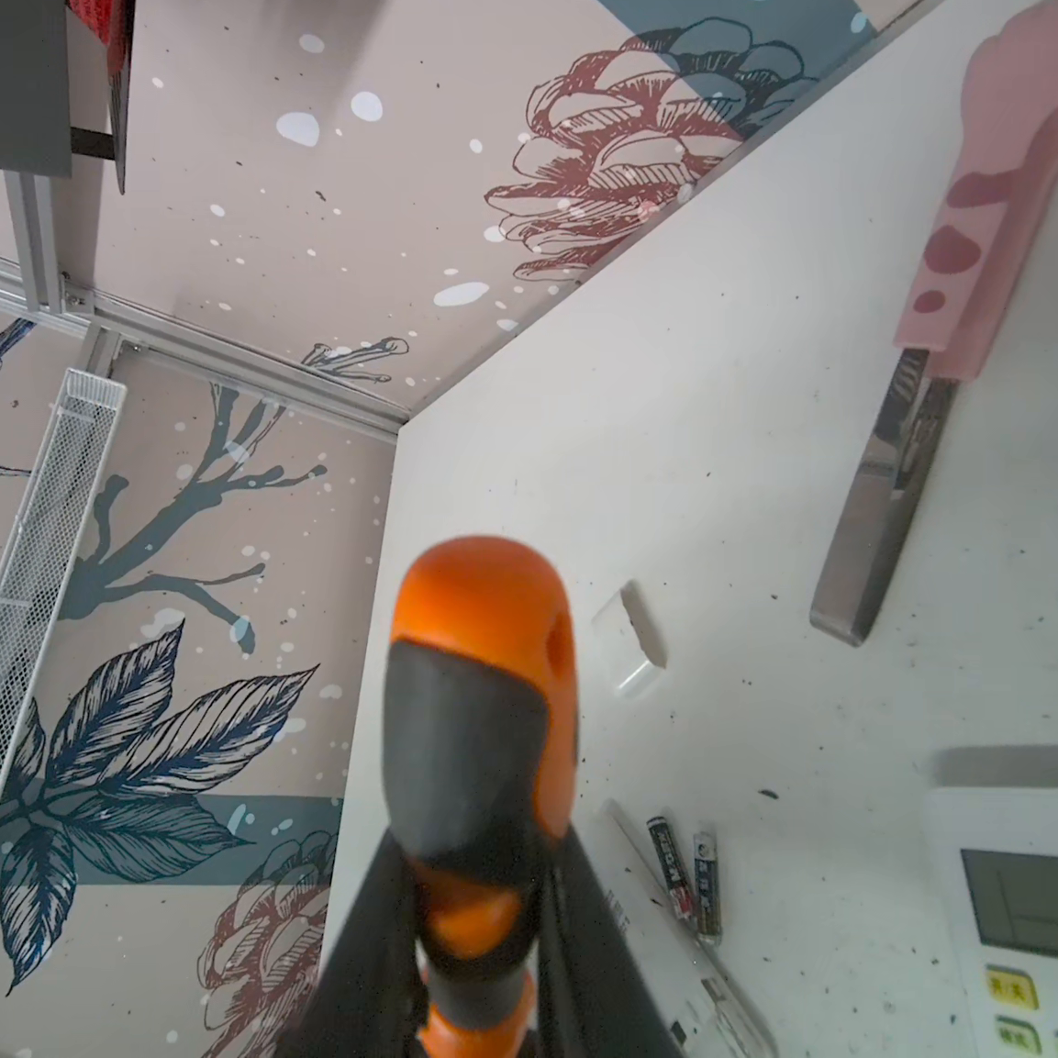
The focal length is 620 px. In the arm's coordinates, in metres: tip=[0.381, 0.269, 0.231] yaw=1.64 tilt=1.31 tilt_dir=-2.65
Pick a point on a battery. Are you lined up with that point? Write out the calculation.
Battery: at (657, 822)
Going straight down, the gripper lands at: (1036, 894)
Offset right in the picture: about -0.154 m
Offset up in the picture: about 0.040 m
Picture right, in the arm's axes = (cos(yaw), sin(yaw)) = (cos(1.64), sin(1.64)) = (-0.069, 0.998)
Picture up, in the arm's axes = (-sin(yaw), cos(yaw)) = (-0.998, -0.069)
Move = offset right * picture right + offset up * picture up = -0.154 * (-0.069, 0.998) + 0.040 * (-0.998, -0.069) = (-0.029, -0.156) m
Target = tip + move = (0.381, 0.269) + (-0.029, -0.156) = (0.352, 0.113) m
Distance to move = sqrt((-0.029)^2 + (-0.156)^2) = 0.159 m
Lined up (within 0.02 m)? 0.159 >= 0.02, so no
